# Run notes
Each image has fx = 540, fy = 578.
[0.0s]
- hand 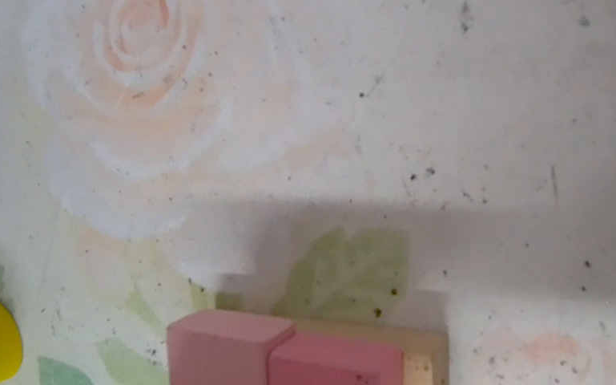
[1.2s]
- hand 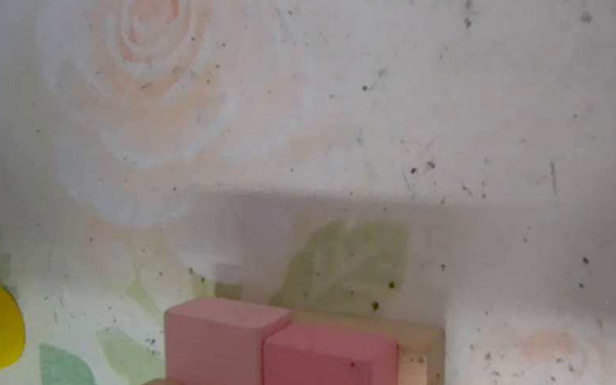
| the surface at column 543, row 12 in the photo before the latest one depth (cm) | 11.6 |
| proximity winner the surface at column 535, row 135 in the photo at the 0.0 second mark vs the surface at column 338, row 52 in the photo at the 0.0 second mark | surface at column 535, row 135 in the photo at the 0.0 second mark |
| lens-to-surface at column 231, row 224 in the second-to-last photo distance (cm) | 16.6 |
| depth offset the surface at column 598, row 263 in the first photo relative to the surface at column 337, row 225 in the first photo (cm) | -3.4 |
